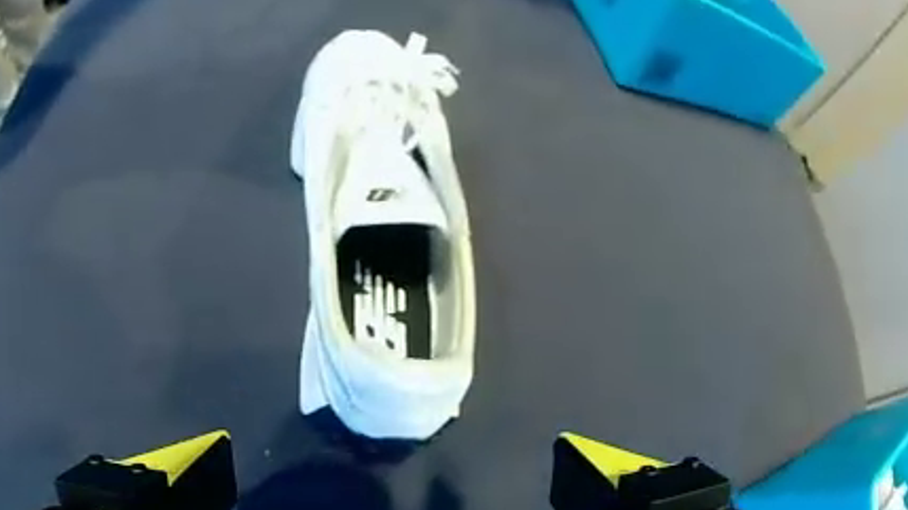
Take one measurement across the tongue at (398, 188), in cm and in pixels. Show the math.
Physical size ≈ 4.2 cm
Opposite edges: (340, 190), (431, 187)
Apparent size = √((431 - 340)² + (190 - 187)²) = 91 px
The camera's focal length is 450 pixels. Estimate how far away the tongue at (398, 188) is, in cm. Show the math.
Depth = focal length · physical size / apparent size = 450 · 4.2 / 91 = 20.8 cm
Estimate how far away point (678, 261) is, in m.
0.326
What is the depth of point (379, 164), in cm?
20.8
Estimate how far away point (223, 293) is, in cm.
27.0
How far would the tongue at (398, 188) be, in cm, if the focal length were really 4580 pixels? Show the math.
Depth = focal length · physical size / apparent size = 4580 · 4.2 / 91 = 211.4 cm
